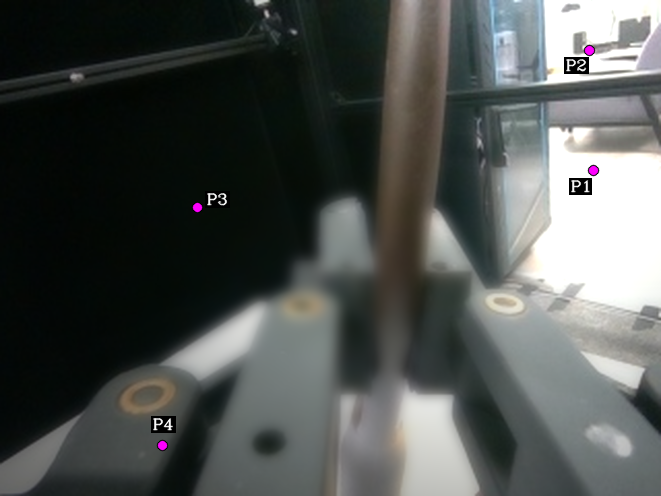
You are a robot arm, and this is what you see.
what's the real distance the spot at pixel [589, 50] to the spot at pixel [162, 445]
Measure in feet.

About 14.9ft, straight-line.

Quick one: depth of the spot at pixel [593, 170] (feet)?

It's 8.9ft away.

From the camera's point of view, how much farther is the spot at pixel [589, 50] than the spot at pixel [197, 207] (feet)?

The spot at pixel [589, 50] is 7.9ft farther back.

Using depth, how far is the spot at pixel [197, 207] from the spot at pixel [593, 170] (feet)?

Just about 8.2ft.

